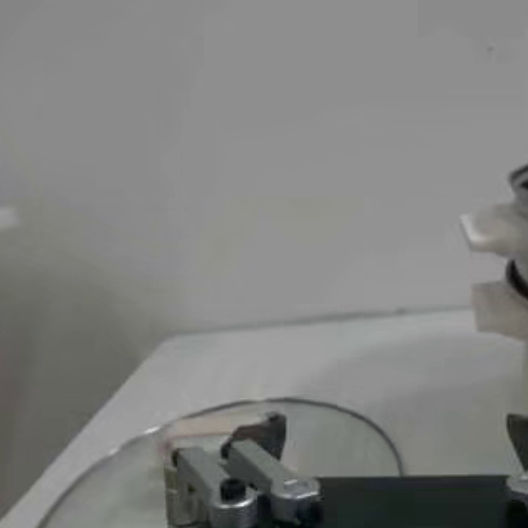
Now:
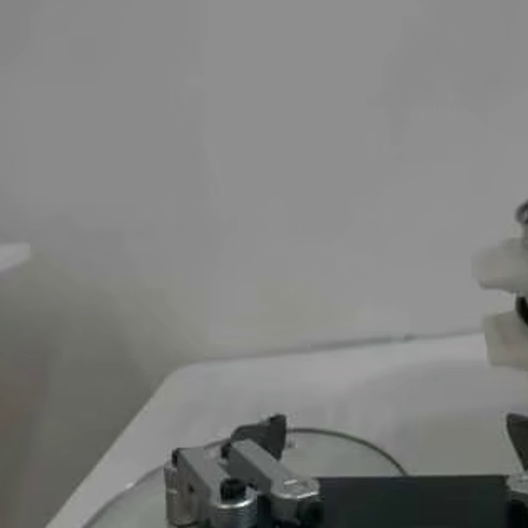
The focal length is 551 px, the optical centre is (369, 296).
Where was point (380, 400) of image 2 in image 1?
[369, 372]
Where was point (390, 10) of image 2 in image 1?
out of view
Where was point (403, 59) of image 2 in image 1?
[399, 25]
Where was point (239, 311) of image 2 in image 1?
[229, 283]
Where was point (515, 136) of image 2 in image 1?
[511, 107]
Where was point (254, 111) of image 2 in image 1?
[246, 76]
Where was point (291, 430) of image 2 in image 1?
[278, 400]
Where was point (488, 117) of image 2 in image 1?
[485, 87]
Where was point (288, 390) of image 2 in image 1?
[277, 361]
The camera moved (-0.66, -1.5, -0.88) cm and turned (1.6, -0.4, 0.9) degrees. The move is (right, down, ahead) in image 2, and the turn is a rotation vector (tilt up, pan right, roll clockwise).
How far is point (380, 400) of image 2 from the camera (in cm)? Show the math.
Match in image 1: (369, 372)
Lens distortion: small
Corrected for the turn = (369, 372) rotated by (-1.6, 0.4, -0.9) degrees = (374, 388)
Parallax in y = 388 - 400 = -12 px
Pixels from centre = 388 - 296 = 92 px
Depth = (focal length * move down - pixels from centre * move ahead) / parallax = (551 * (-1.5) - 92 * (-0.88)) / (-12) = (-826.5 - (-80.96)) / (-12) = -745.54 / (-12) = 62.1 cm
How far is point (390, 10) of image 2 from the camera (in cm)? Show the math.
Match in image 1: out of view, so can't triangulate
Depth by eye ~ 63.6 cm
